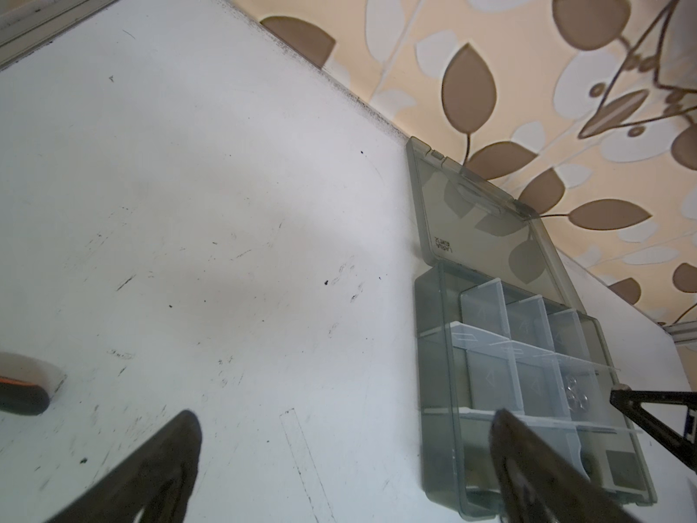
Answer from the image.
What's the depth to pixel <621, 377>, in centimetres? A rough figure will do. Close to 49 cm.
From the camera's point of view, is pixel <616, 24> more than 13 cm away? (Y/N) Y
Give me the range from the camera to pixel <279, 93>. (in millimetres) The camera is 344 mm from pixel <279, 93>.
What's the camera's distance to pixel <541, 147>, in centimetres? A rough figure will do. The depth is 45 cm.
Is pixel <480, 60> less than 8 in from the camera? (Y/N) N
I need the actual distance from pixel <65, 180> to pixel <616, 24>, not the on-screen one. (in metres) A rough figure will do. That's roughly 0.54 m.
